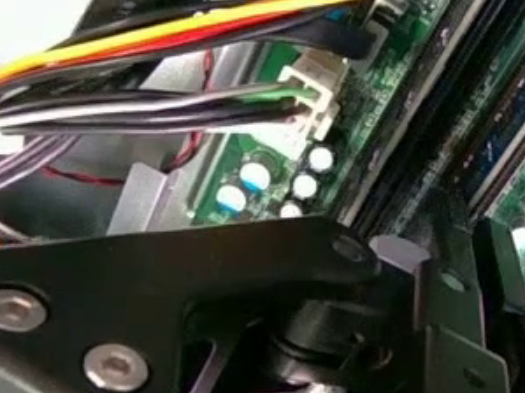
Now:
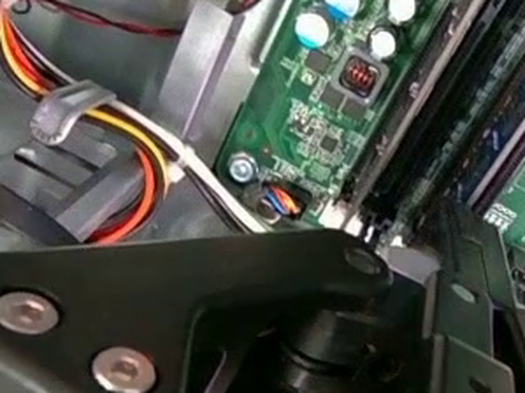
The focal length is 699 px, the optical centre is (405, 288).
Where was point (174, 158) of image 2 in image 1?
hidden
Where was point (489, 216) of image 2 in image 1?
hidden
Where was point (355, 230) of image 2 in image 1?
hidden
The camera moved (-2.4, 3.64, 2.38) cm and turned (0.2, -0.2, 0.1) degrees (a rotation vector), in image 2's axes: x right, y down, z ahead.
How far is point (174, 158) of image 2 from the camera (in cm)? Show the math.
Same point in image 1: hidden, so can't triangulate
Estimated depth ~ 17.2 cm
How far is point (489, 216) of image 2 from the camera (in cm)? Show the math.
Same point in image 1: hidden, so can't triangulate
Estimated depth ~ 18.9 cm
